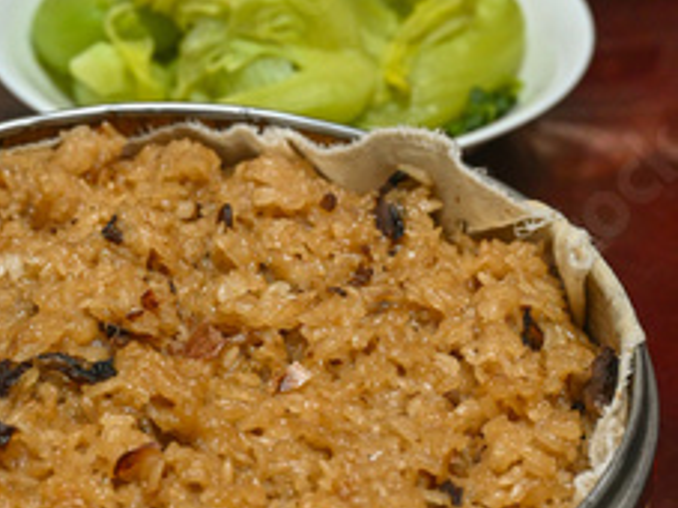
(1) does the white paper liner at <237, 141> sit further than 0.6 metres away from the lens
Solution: yep
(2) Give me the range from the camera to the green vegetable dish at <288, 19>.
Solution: approx. 0.906 metres
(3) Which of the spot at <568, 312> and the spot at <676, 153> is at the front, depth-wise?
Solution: the spot at <568, 312>
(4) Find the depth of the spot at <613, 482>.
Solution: approx. 0.694 metres
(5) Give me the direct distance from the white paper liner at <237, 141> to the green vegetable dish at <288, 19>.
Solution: approx. 0.110 metres
